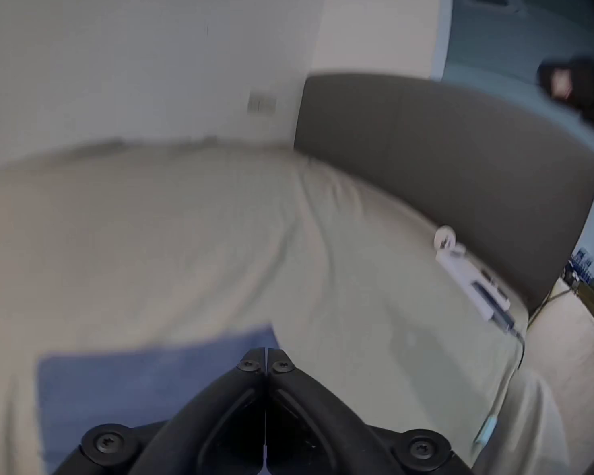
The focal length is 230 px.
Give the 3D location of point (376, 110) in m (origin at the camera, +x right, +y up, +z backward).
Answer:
(0.346, 0.529, -0.841)

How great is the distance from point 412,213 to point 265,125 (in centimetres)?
100.6

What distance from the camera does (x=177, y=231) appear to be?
1.183 ft

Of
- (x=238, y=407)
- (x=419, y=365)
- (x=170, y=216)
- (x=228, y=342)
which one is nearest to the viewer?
(x=238, y=407)

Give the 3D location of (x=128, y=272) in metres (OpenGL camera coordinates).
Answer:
(-0.228, -0.046, -0.252)

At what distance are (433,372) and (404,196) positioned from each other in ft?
2.28

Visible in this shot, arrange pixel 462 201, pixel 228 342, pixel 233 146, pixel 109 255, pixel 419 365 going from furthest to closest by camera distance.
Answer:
pixel 233 146 > pixel 462 201 > pixel 109 255 > pixel 419 365 > pixel 228 342

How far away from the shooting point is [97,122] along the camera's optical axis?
2.575 feet

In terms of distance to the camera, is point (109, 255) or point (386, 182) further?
point (386, 182)

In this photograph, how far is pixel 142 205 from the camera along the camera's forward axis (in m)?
0.41

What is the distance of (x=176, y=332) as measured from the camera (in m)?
0.20

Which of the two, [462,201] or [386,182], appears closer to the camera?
[462,201]

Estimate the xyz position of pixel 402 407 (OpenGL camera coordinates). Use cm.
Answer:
(12.1, -18.0, -18.7)

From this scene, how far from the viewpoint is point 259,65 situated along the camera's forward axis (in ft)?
3.52

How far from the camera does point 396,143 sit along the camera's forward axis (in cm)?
79.6

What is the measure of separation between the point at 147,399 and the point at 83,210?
434mm

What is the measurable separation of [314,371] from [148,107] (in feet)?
4.39

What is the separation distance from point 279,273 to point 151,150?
906 mm

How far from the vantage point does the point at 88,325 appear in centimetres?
16.6

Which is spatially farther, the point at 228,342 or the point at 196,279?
the point at 196,279

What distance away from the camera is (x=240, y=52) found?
0.98 meters

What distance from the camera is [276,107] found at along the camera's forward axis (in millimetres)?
1268

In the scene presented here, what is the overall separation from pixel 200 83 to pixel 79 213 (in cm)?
102.2
